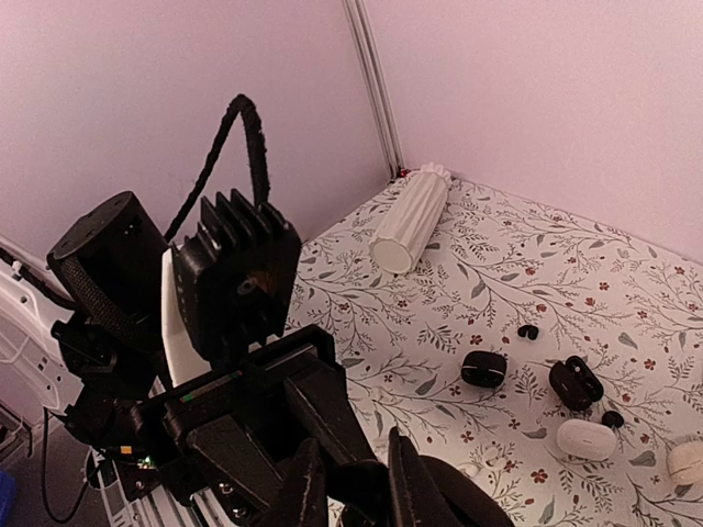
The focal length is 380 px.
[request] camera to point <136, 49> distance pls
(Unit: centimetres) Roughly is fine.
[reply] 46 centimetres.
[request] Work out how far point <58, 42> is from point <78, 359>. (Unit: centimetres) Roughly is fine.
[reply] 49 centimetres.
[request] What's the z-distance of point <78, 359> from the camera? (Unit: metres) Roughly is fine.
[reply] 0.20 metres.
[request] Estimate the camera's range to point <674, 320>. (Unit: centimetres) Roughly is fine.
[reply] 37 centimetres.
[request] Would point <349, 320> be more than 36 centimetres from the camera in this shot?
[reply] Yep.
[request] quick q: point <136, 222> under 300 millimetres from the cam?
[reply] Yep.
